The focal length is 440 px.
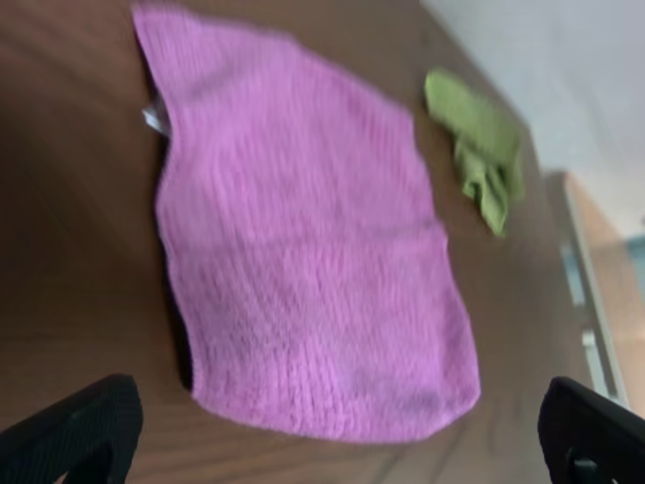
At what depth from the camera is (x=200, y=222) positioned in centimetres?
22.0

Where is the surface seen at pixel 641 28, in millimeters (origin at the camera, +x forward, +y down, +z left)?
(717, -362, -542)

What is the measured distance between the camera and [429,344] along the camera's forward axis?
0.36 m

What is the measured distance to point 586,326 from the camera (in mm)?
1129

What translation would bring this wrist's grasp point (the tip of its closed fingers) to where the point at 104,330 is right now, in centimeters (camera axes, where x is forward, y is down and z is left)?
(7.9, 0.1, 8.8)

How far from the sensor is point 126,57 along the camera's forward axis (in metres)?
0.21

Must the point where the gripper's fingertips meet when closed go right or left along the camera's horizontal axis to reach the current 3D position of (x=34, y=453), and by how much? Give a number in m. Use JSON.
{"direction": "left", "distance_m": 0.045}

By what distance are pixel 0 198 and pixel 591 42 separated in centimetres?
88.2

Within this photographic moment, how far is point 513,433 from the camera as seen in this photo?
46.7 centimetres

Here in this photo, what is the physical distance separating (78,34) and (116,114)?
38 millimetres

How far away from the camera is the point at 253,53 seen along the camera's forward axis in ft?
0.94

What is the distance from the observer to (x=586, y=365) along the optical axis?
2.754 ft

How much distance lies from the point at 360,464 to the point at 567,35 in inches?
30.01

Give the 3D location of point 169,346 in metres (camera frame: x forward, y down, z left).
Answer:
(0.194, 0.046, 0.067)

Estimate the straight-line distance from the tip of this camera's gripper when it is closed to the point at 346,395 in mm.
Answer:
163

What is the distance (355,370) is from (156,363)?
0.13 metres

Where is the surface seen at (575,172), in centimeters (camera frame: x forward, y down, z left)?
(126.5, -20.6, -75.3)

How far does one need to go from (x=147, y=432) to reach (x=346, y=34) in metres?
0.36

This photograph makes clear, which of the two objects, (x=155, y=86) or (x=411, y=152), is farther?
(x=411, y=152)

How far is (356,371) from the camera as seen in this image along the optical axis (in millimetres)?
274

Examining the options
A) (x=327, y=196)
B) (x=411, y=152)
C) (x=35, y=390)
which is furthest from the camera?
(x=411, y=152)

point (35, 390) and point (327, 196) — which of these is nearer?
point (35, 390)

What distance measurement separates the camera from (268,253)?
0.25 metres

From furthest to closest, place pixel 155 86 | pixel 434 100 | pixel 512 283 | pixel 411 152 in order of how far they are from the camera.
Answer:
pixel 512 283 > pixel 434 100 > pixel 411 152 > pixel 155 86

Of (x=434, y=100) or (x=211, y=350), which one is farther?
(x=434, y=100)

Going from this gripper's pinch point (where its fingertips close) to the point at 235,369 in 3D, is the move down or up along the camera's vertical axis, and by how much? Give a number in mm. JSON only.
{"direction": "down", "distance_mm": 22}
